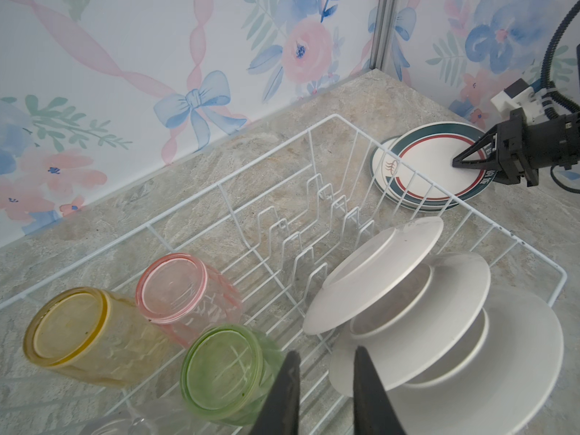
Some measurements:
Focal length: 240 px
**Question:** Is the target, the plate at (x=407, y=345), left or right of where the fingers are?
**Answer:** Right, I think.

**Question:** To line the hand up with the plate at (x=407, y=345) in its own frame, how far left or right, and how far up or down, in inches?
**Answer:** Shift 2.5 in right and 2.6 in down.

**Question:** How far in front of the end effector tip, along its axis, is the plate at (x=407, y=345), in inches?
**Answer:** Something like 2.3 in.

